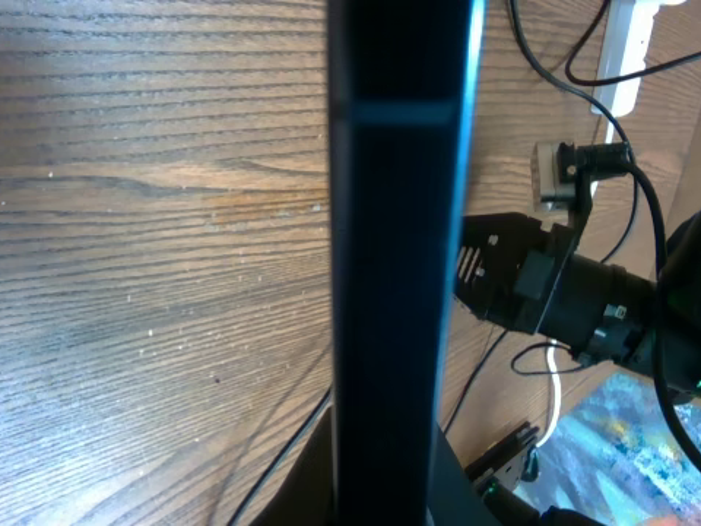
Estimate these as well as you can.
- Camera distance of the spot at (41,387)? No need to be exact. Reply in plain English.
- 214 millimeters.
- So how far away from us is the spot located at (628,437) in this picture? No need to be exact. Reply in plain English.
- Its depth is about 947 millimeters.
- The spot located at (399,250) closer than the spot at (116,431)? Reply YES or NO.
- YES
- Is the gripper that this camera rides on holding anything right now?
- No object can be seen held in the gripper.
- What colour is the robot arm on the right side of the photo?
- Mostly black
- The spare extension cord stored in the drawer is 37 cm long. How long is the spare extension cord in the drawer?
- The spare extension cord is 37 cm long.
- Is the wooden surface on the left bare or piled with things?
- Bare, apart from small specks
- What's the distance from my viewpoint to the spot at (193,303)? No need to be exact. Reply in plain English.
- 251 millimeters or so.
